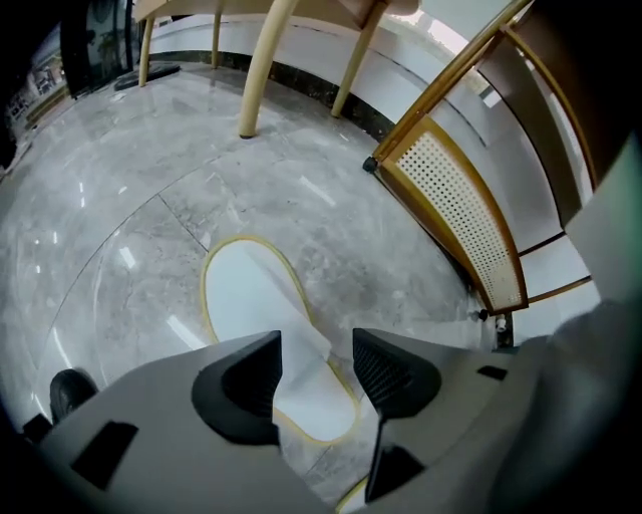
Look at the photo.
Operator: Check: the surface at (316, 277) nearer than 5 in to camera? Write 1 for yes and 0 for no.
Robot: 0
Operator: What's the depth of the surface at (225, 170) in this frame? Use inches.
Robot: ~7.8 in
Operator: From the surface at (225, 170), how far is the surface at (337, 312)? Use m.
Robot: ~0.271 m
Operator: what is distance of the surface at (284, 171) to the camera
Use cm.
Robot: ~24.2 cm
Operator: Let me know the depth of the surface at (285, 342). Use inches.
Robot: ~6.0 in
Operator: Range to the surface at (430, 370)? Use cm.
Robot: ~3.8 cm
